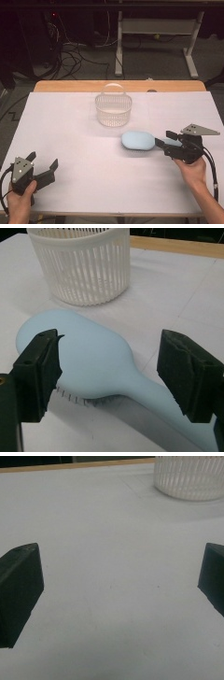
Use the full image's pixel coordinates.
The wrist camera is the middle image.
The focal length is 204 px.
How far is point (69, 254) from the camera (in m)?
0.21
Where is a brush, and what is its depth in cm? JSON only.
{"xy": [96, 354], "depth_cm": 16.6}
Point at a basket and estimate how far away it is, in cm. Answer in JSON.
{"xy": [82, 265], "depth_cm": 22.4}
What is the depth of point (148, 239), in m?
0.43
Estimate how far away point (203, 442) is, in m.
0.11
